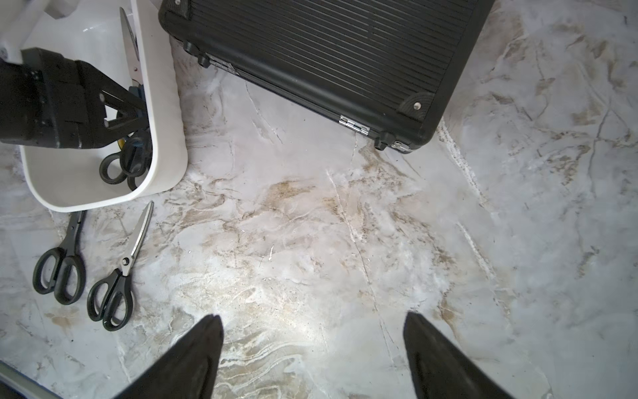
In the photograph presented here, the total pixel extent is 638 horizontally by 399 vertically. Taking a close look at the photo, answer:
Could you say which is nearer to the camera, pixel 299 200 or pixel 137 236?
pixel 299 200

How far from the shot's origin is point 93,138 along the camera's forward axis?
189mm

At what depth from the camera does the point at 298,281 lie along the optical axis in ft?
0.908

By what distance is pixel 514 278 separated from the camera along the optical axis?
24.6 cm

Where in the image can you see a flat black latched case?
(328, 52)

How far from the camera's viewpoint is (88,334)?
31.7 centimetres

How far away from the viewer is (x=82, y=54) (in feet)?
0.976

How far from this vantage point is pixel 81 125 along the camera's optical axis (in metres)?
0.181

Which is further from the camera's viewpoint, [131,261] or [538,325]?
[131,261]

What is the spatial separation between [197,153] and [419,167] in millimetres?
276

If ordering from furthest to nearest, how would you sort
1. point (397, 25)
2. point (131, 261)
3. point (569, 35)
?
point (131, 261), point (569, 35), point (397, 25)

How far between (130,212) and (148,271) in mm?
78

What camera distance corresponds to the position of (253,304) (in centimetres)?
28.5

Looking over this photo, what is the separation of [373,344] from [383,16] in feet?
1.054

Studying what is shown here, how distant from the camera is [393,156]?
0.259 meters

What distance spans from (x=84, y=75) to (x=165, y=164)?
0.291 feet

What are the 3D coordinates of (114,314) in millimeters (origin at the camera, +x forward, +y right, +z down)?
(310, -278, 151)

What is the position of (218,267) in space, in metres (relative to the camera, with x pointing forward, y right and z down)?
(0.290, -0.124, 0.084)
